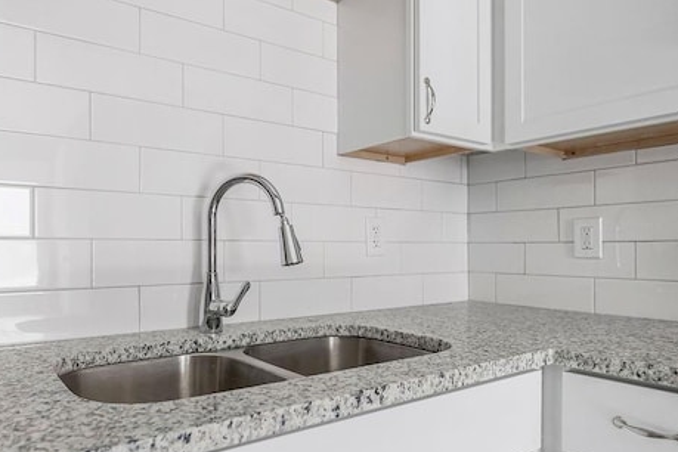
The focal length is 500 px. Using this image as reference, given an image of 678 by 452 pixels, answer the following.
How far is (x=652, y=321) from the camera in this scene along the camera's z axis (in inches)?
54.0

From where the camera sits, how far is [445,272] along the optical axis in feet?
5.79

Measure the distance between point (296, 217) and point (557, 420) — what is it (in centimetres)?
75

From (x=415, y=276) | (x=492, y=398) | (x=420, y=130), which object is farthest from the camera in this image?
(x=415, y=276)

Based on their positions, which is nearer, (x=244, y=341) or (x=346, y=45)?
(x=244, y=341)

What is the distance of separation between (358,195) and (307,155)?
0.69ft

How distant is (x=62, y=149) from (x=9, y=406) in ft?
1.91

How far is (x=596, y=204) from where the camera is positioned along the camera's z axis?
5.02 ft

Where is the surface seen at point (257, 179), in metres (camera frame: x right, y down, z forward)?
(-0.18, -0.10, 1.07)

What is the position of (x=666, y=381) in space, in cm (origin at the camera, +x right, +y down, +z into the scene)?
(53, 26, 87)

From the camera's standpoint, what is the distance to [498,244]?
1.76m

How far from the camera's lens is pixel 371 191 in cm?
154

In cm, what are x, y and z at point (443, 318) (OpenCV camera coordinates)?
(28, 25, 138)

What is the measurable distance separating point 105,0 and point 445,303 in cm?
134

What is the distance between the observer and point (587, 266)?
1542mm

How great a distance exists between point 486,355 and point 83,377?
73 cm

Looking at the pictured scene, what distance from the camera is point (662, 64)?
3.84 feet

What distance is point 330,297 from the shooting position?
1414 millimetres

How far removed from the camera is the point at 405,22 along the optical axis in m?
1.29

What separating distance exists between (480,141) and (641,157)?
1.41 feet

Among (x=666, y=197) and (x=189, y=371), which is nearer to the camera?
(x=189, y=371)

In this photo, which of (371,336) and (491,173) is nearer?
(371,336)

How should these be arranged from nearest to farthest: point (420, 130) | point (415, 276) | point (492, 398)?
point (492, 398) → point (420, 130) → point (415, 276)
